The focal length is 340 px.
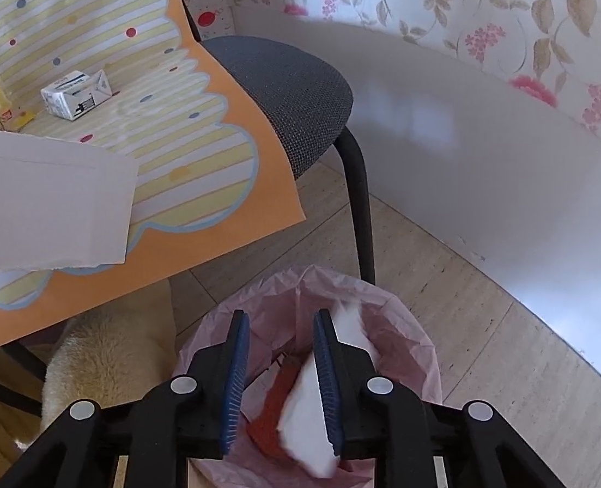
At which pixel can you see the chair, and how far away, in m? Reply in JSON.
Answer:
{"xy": [291, 90], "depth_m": 0.259}

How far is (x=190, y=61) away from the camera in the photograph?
353mm

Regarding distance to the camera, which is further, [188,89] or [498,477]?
[188,89]

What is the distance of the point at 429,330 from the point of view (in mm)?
609

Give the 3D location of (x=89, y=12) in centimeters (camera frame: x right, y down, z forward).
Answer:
(-29.8, -33.4, 32.4)

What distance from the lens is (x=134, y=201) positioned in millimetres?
203

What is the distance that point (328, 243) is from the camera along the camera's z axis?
29.60 inches

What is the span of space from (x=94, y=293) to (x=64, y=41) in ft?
1.343

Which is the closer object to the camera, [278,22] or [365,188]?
[365,188]

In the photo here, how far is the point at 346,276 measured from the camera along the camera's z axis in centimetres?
37.0

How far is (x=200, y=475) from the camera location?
250mm

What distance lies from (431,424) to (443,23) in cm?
53.0

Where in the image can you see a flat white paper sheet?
(2, 205)

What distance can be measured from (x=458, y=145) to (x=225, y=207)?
1.571 ft

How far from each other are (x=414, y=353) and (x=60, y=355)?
355mm

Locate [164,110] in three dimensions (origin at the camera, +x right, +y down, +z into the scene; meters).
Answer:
(-0.125, -0.124, 0.275)

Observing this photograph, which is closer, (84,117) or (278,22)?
(84,117)

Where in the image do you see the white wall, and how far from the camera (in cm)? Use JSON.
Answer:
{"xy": [465, 151], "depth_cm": 52.4}

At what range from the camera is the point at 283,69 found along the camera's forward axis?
28.5 centimetres

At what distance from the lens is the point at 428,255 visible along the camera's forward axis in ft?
2.313
